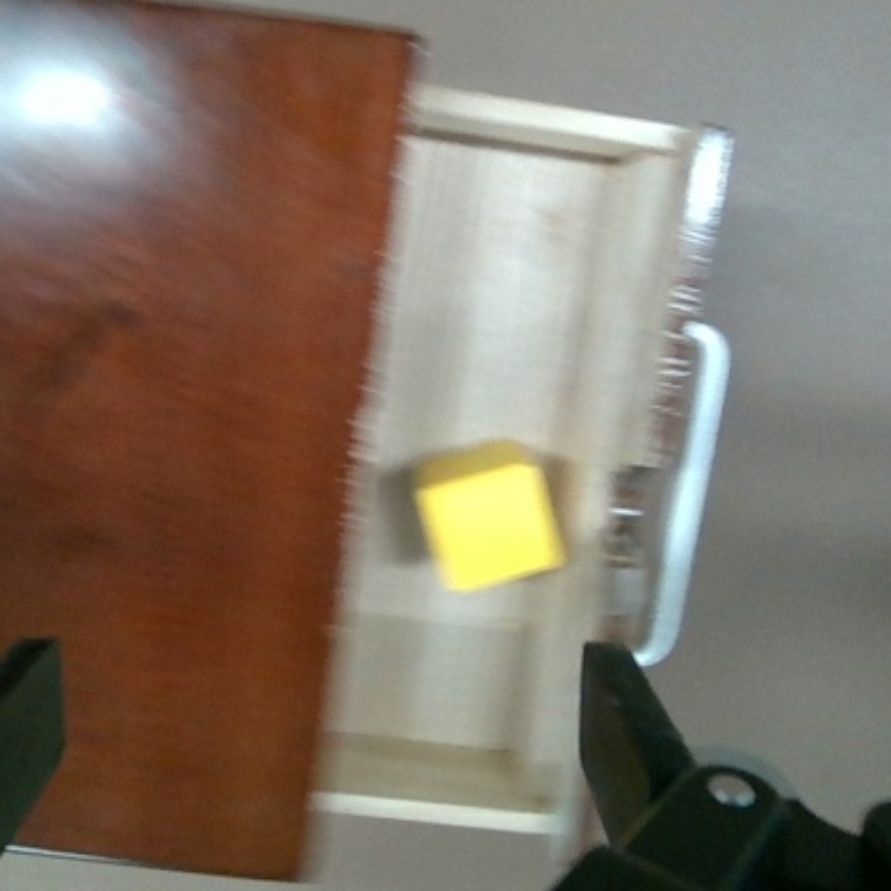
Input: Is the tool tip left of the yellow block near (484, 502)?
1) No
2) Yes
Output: 2
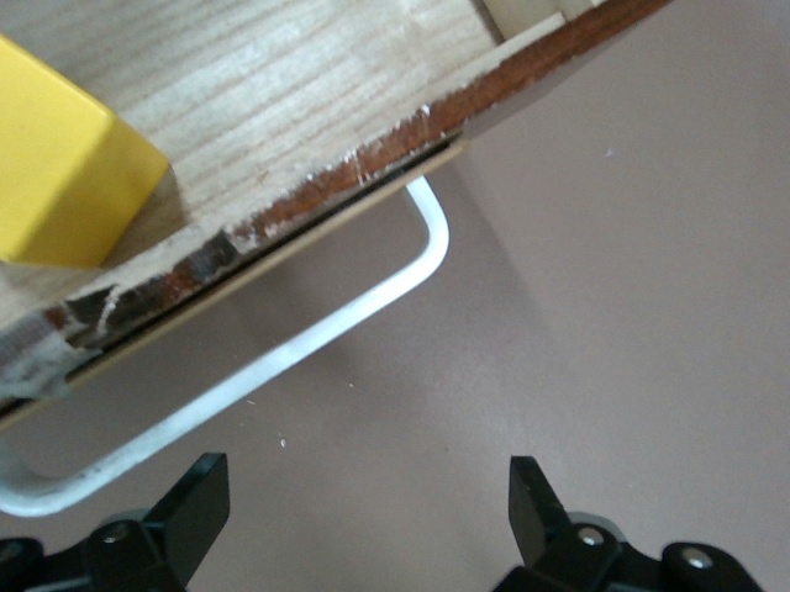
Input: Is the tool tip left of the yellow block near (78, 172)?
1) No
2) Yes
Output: 1
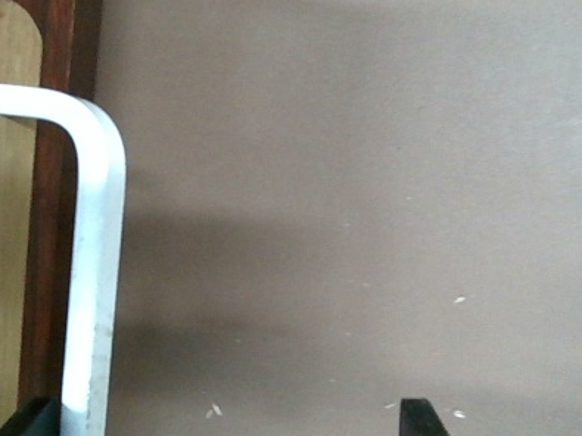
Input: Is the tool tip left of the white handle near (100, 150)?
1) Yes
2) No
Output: 2
